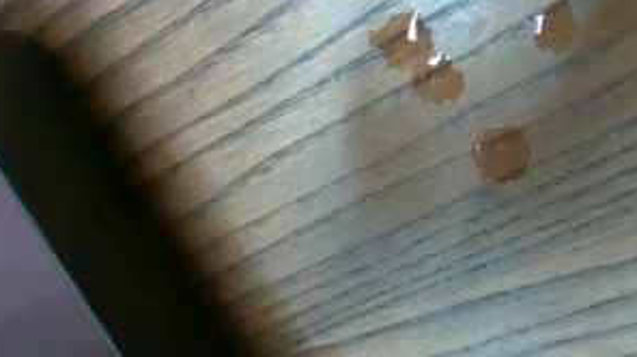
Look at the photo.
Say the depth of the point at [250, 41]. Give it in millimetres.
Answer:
170 mm
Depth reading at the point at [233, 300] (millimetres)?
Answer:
194 mm
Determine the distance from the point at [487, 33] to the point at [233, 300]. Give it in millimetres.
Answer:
98 mm
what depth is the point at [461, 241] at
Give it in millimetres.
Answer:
170 mm
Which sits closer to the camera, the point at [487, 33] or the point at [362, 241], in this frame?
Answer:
the point at [487, 33]
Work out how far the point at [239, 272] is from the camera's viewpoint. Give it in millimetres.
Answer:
191 mm
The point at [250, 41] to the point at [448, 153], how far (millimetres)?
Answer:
54 mm
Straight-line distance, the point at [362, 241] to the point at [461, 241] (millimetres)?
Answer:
25 mm
